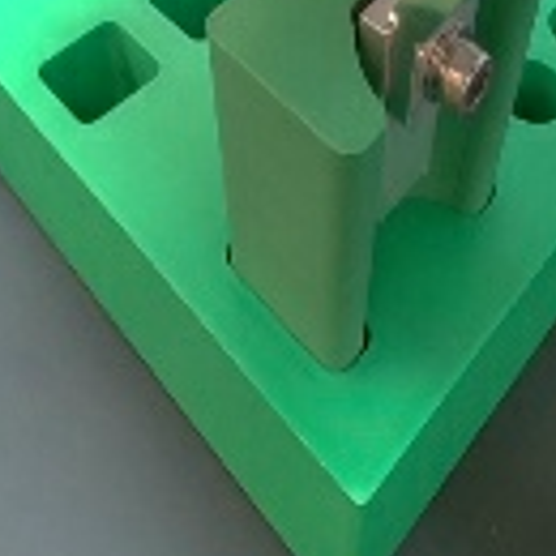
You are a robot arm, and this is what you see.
camera to the surface at (14, 258) distance pls
Options: 15.2 centimeters | 22.2 centimeters | 47.3 centimeters | 32.4 centimeters
Answer: 22.2 centimeters
Estimate the distance from the camera to the surface at (147, 357).
Options: 29.2 centimeters | 12.7 centimeters | 19.3 centimeters | 8.4 centimeters
Answer: 19.3 centimeters
how much deeper in the frame is the surface at (139, 44) than the surface at (395, 258)
Options: 7.4 centimeters | 4.0 centimeters | 13.7 centimeters | 2.2 centimeters
Answer: 4.0 centimeters
Which is the more faraway one, the surface at (228, 340) or the surface at (160, 387)?
Options: the surface at (228, 340) | the surface at (160, 387)
Answer: the surface at (160, 387)
Find the depth of the surface at (96, 96).
Options: 20.9 centimeters | 10.4 centimeters
Answer: 20.9 centimeters
Please determine how far apart the surface at (96, 96) and the surface at (139, 44) are.
Answer: 2.1 centimeters
Let me check the distance from the surface at (395, 258) to the surface at (160, 387).
Options: 13.8 centimeters | 7.9 centimeters
Answer: 7.9 centimeters
